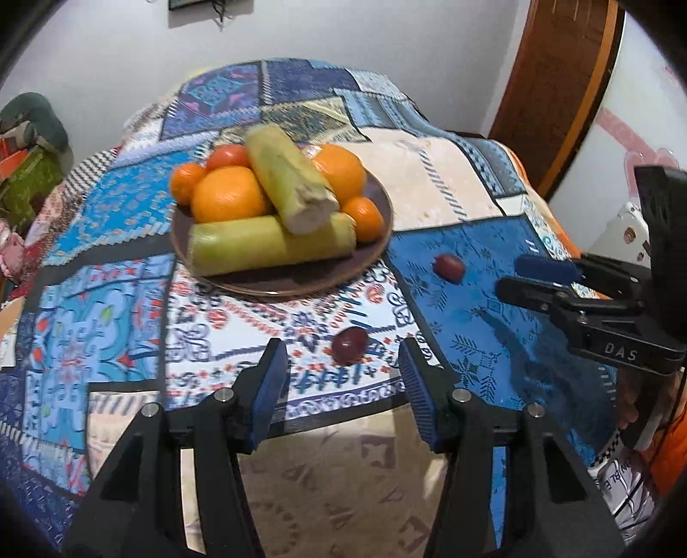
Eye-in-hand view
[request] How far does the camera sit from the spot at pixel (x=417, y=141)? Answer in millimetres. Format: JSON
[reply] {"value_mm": 318}
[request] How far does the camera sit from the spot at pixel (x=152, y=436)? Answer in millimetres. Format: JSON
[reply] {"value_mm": 49}
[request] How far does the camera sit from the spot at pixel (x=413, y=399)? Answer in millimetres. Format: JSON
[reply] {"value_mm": 93}
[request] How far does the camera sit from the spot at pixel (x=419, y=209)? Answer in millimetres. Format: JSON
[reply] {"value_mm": 255}
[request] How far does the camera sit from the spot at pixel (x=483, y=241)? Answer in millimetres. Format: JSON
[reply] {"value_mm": 241}
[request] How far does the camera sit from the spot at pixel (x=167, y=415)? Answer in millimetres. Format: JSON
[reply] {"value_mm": 62}
